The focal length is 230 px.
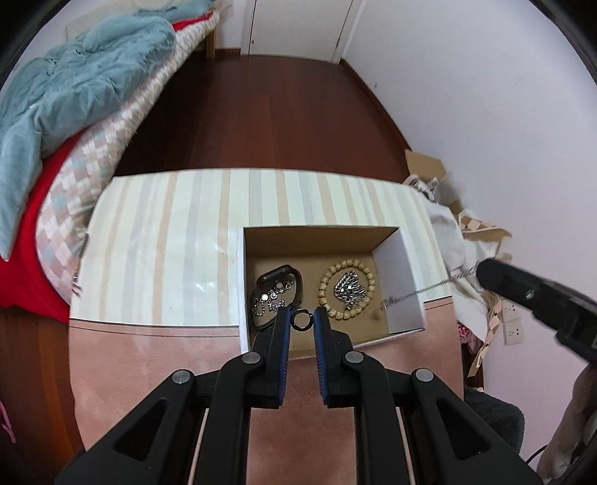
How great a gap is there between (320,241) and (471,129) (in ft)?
3.073

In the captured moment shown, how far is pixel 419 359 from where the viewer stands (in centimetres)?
25.9

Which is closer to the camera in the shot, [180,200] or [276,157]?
[180,200]

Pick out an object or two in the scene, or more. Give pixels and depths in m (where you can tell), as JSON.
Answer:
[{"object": "beige bead bracelet", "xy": [369, 276]}, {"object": "thin silver chain", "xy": [422, 289]}, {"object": "teal blanket", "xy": [75, 82]}, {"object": "black watch", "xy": [278, 278], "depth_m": 0.240}, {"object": "striped tablecloth", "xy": [168, 239], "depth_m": 0.257}, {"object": "open cardboard box", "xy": [321, 230], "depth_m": 0.229}]

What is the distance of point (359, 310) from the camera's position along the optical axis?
26.6cm

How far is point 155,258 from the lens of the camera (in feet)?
0.801

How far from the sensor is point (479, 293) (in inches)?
24.36

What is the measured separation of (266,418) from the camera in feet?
0.659

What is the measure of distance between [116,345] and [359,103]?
5.755 feet

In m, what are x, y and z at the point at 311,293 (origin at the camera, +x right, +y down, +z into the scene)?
(0.014, 0.047, 0.268)

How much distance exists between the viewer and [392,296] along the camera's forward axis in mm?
262

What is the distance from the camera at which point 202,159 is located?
0.852 meters

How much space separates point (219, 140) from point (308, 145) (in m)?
0.420

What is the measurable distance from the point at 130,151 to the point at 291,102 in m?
0.945

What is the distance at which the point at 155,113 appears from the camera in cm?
92.8

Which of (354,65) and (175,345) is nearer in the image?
(175,345)

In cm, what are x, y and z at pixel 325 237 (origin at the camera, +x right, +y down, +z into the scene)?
(2.7, -1.7, 24.6)

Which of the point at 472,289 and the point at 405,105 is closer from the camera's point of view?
the point at 472,289
